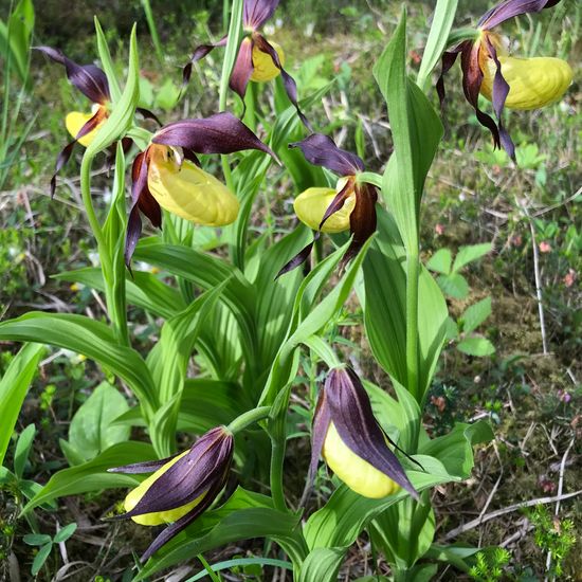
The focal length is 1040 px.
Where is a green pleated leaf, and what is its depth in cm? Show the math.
Location: (405, 135)
Edge pixels: (403, 11), (414, 252)
Size in pixels = √((414 - 403)² + (252 - 11)²) = 241 px
Actual size ≈ 12.0 cm
Distance = focal length · actual size / size in pixels = 1040 · 12.0 / 241 = 51.8 cm
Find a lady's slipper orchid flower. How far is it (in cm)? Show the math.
Location: (185, 174)
Edge pixels: (125, 248), (239, 121)
Size in pixels = √((239 - 125)² + (248 - 121)²) = 171 px
Actual size ≈ 9.4 cm
Distance = focal length · actual size / size in pixels = 1040 · 9.4 / 171 = 57.2 cm
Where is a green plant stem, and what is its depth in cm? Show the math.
Location: (102, 252)
Edge pixels: (83, 157), (123, 343)
Size in pixels = √((123 - 83)² + (343 - 157)²) = 190 px
Actual size ≈ 11.0 cm
Distance = focal length · actual size / size in pixels = 1040 · 11.0 / 190 = 60.2 cm
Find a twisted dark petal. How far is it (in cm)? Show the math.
Location: (361, 425)
Edge pixels: (329, 373), (415, 498)
Size in pixels = √((415 - 329)² + (498 - 373)²) = 152 px
Actual size ≈ 6.8 cm
Distance = focal length · actual size / size in pixels = 1040 · 6.8 / 152 = 46.5 cm
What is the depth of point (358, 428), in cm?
46.5
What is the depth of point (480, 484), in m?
0.685
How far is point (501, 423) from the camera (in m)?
0.726
